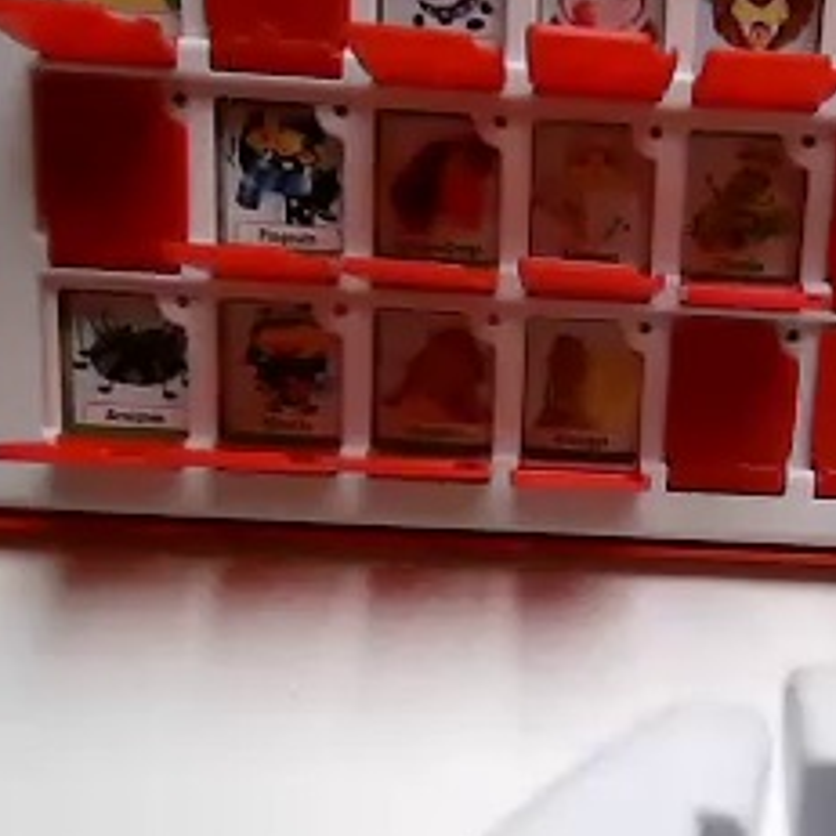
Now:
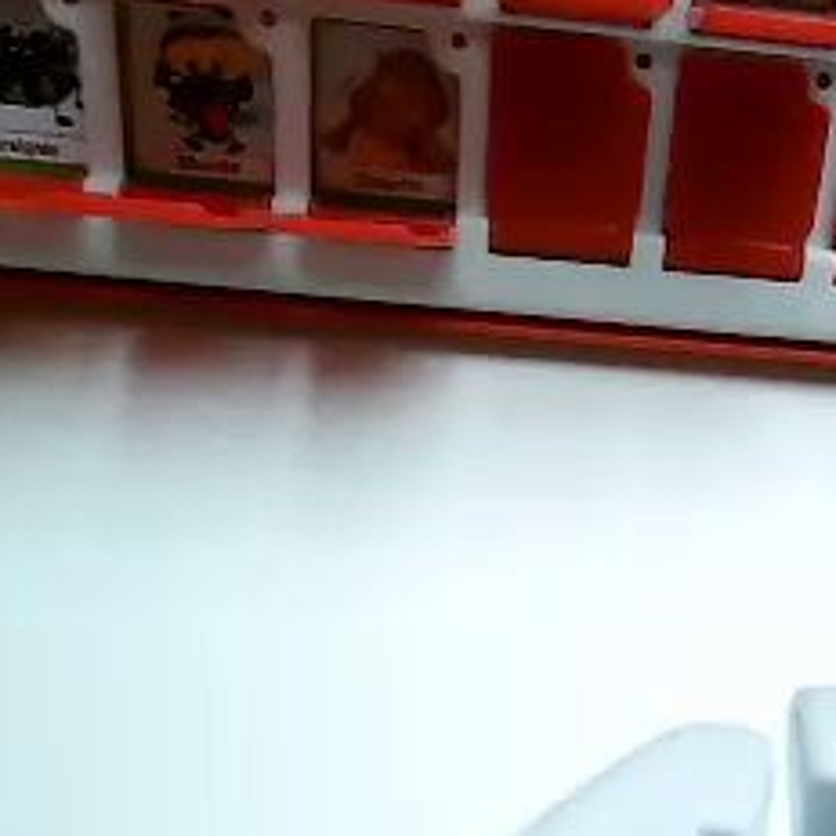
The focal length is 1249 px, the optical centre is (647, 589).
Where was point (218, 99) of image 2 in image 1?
[298, 372]
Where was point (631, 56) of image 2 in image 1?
[633, 324]
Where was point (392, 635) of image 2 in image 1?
[440, 810]
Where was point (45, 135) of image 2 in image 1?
[154, 407]
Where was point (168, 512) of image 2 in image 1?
[247, 711]
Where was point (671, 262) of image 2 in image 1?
[674, 484]
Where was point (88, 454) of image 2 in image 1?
[180, 665]
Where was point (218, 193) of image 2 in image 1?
[296, 446]
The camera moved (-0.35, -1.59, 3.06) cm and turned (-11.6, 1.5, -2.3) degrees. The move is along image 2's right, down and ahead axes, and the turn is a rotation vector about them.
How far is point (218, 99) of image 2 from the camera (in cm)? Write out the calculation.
Match in image 1: (298, 372)
Lens distortion: small
With the camera's turn undone = (298, 372) rotated by (11.6, -1.5, 2.3) degrees = (255, 79)
Shift in x = 255 − 218 = 37 px
Pixels from centre = 255 − 647 = -392 px
Depth = (focal length × move right − pixels from centre × move ahead) ÷ shift = (1249 × (-0.35) − (-392) × 3.06) ÷ 37 = (-437.15 − (-1199.52)) ÷ 37 = 762.37 ÷ 37 = 20.6 cm
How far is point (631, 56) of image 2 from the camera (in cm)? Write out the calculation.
Match in image 1: (633, 324)
Lens distortion: small
With the camera's turn undone = (633, 324) rotated by (11.6, -1.5, 2.3) degrees = (615, 43)
Shift in x = 615 − 631 = -16 px
Pixels from centre = 615 − 647 = -32 px
Depth = (focal length × move right − pixels from centre × move ahead) ÷ shift = (1249 × (-0.35) − (-32) × 3.06) ÷ (-16) = (-437.15 − (-97.92)) ÷ (-16) = -339.23 ÷ (-16) = 21.2 cm
